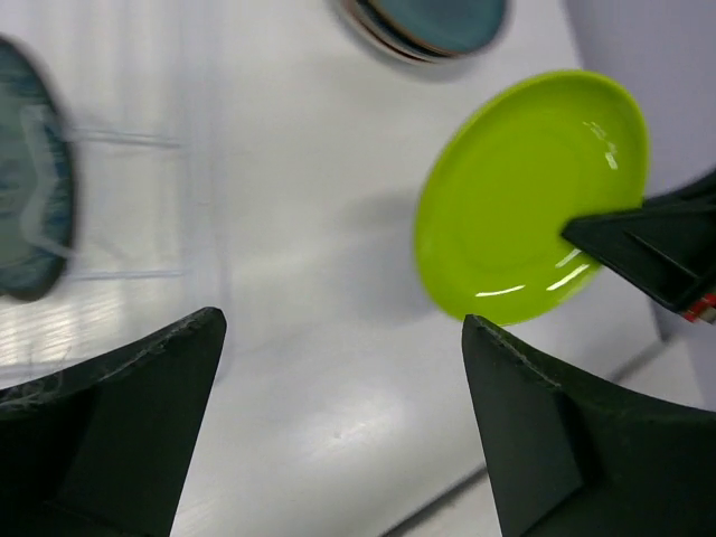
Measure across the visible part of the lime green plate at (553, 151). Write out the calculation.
Actual size ≈ 14.4 cm
Edge pixels: (451, 314), (607, 78)
Size in the image = √((607 - 451)² + (314 - 78)²) = 283 px
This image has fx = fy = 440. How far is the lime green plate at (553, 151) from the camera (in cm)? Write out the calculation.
Distance = focal length · actual size / size in the image = 440 · 14.4 / 283 = 22.4 cm
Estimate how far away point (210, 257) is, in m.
0.368
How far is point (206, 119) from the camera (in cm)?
37.9
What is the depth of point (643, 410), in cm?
6.7
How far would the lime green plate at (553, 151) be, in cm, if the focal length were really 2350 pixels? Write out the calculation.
Distance = focal length · actual size / size in the image = 2350 · 14.4 / 283 = 119.6 cm
